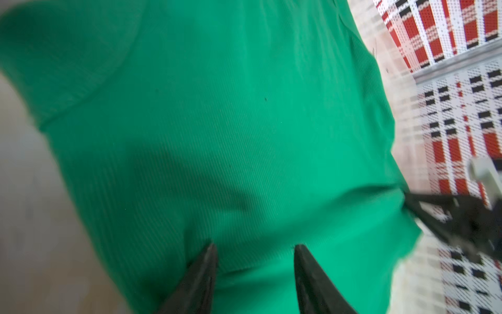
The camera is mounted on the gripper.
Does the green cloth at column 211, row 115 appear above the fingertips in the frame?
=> Yes.
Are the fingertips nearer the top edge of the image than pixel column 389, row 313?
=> Yes.
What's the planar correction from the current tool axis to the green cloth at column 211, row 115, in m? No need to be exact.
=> Shift 0.02 m left and 0.06 m up.
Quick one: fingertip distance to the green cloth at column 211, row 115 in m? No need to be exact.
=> 0.08 m away.
